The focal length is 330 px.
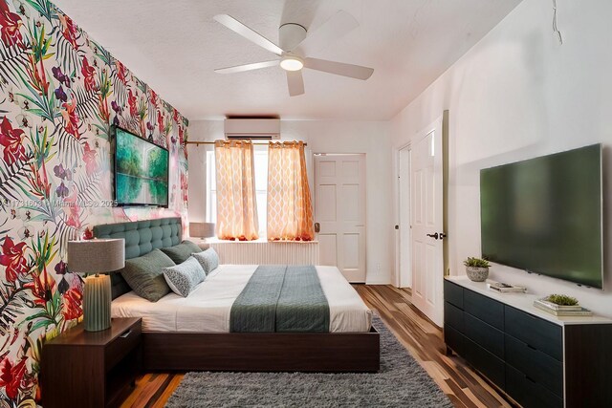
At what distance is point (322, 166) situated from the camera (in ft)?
17.6

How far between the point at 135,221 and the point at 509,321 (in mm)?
3199

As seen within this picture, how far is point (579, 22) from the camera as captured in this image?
184 centimetres

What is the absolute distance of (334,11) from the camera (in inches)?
89.5

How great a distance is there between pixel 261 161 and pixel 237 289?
8.85 ft

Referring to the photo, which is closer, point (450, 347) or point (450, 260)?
point (450, 347)

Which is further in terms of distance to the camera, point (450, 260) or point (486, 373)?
point (450, 260)

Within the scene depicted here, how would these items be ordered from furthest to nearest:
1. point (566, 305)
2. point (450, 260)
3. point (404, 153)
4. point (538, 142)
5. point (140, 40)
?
point (404, 153) > point (450, 260) > point (140, 40) > point (538, 142) > point (566, 305)

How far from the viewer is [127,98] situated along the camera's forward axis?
3164 mm

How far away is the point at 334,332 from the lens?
8.23 ft

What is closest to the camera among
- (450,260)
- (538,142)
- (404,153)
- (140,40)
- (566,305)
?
(566,305)

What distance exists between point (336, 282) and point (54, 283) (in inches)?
87.4

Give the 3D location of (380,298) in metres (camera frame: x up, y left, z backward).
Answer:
(-1.28, -1.00, -4.52)

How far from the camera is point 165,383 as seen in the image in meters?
2.41

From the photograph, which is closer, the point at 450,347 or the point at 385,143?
the point at 450,347

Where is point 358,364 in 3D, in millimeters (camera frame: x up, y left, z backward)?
(-1200, -389, -2492)

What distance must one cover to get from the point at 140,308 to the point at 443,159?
303cm

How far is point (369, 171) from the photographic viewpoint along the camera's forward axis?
534cm

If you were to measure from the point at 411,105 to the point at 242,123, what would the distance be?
7.83 ft

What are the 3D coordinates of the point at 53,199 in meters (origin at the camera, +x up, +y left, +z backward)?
(0.03, 1.61, -2.13)

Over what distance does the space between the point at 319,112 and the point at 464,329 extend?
3.33m

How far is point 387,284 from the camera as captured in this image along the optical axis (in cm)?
530

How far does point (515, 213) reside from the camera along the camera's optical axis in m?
2.30
